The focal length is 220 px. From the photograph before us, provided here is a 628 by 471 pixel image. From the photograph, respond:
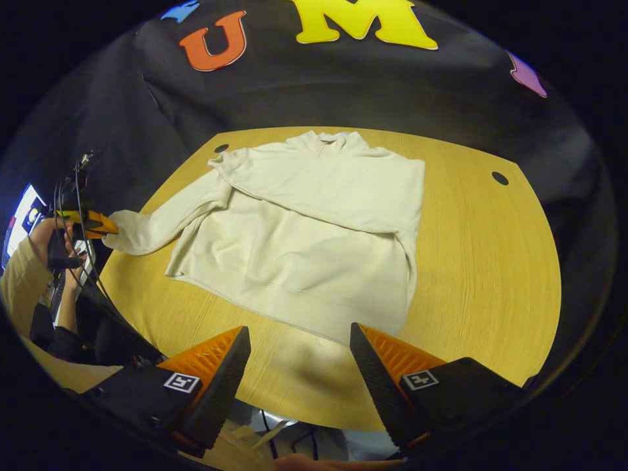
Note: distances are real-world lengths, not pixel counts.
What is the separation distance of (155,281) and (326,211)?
0.384 meters

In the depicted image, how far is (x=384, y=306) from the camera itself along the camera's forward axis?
0.246m

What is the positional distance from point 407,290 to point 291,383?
0.688 ft

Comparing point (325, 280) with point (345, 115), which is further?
point (345, 115)

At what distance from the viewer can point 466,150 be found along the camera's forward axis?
45.1cm

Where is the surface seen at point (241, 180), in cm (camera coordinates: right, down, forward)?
(-16.4, -14.5, 44.6)

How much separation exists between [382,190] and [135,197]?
109.2 cm

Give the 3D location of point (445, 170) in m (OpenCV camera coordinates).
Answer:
(0.313, -0.176, 0.405)

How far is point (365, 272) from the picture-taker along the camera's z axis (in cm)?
28.8

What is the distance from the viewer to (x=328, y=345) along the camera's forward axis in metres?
0.239

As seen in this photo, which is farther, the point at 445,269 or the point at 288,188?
the point at 288,188

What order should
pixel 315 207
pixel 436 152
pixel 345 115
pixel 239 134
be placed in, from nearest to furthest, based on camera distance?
1. pixel 315 207
2. pixel 436 152
3. pixel 345 115
4. pixel 239 134

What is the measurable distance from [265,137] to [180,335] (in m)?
0.666

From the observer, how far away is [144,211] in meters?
0.498

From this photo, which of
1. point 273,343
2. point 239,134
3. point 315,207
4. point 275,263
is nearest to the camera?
point 273,343

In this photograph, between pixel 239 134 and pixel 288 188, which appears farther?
pixel 239 134

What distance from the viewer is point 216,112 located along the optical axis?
23.98 inches

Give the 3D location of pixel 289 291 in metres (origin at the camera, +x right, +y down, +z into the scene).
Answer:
(-0.034, 0.090, 0.284)

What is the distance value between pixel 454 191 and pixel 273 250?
0.391 meters

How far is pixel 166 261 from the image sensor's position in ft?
1.187

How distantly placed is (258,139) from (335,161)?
32.4 centimetres

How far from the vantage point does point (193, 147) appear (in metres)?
0.790

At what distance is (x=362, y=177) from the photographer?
40.3 cm
